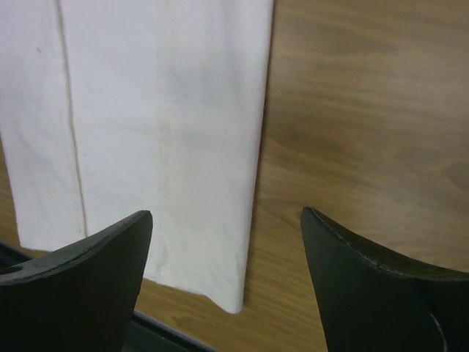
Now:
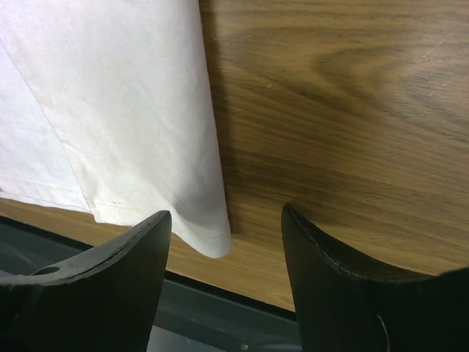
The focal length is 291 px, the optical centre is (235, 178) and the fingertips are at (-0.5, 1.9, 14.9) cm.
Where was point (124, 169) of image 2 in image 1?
[191, 250]
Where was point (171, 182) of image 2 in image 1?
[218, 260]
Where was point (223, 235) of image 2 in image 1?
[239, 298]
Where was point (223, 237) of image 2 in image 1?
[239, 299]
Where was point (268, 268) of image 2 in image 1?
[259, 332]
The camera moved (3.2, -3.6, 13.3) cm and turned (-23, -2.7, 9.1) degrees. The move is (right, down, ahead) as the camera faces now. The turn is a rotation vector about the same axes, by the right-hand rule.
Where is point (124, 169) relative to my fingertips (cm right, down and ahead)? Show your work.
In image 1: (191, 250)
Lens distortion: small
Without the rotation = (191, 250) rotated by (23, 2.7, -9.1) degrees = (208, 137)
Disparity in x = 208 − 124 = 84 px
Pixels from centre = 208 − 235 = -27 px
Depth = (focal length × move right − pixels from centre × move ahead) ÷ disparity = (291 × 3.2 − (-27) × 13.3) ÷ 84 = (931.2 − (-359.1)) ÷ 84 = 1290.3 ÷ 84 = 15.4 cm
Right of the camera = (x − centre x) × depth ÷ focal length = (124 − 235) × 15.4 ÷ 291 = -5.9 cm
Down from the camera = (y − centre y) × depth ÷ focal length = (169 − 178) × 15.4 ÷ 291 = -0.5 cm
Offset = (right, down, depth) − fingertips = (-5.9, -0.5, 15.4) − (-0.5, 1.9, 14.9) = (-5.4, -2.4, 0.5) cm
Between the fingers? no
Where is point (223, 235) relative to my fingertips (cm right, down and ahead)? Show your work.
In image 1: (239, 298)
Lens distortion: small
Without the rotation = (239, 298) rotated by (23, 2.7, -9.1) degrees = (261, 173)
Disparity in y = 173 − 235 = -62 px
Pixels from centre = 173 − 178 = -5 px
Depth = (focal length × move down − pixels from centre × move ahead) ÷ disparity = (291 × (-3.6) − (-5) × 13.3) ÷ (-62) = (-1047.6 − (-66.5)) ÷ (-62) = -981.1 ÷ (-62) = 15.8 cm
Right of the camera = (x − centre x) × depth ÷ focal length = (223 − 235) × 15.8 ÷ 291 = -0.7 cm
Down from the camera = (y − centre y) × depth ÷ focal length = (235 − 178) × 15.8 ÷ 291 = 3.1 cm
Offset = (right, down, depth) − fingertips = (-0.7, 3.1, 15.8) − (-0.5, 1.9, 14.9) = (-0.2, 1.2, 0.9) cm
Between the fingers? maybe
